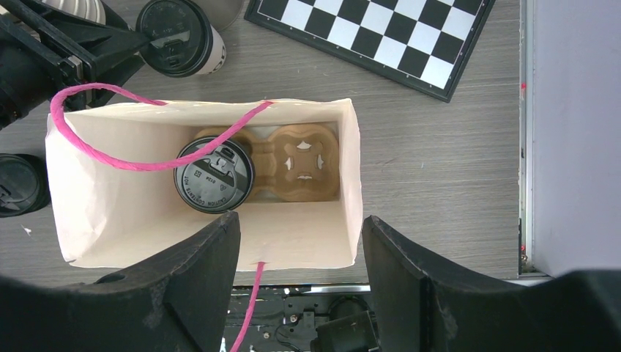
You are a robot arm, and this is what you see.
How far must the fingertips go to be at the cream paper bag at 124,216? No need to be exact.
Approximately 21 cm.
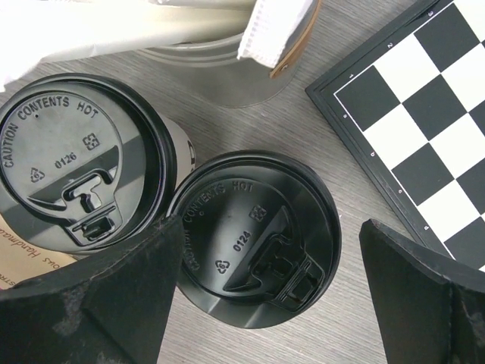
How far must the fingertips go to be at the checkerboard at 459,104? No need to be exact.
Approximately 19 cm.
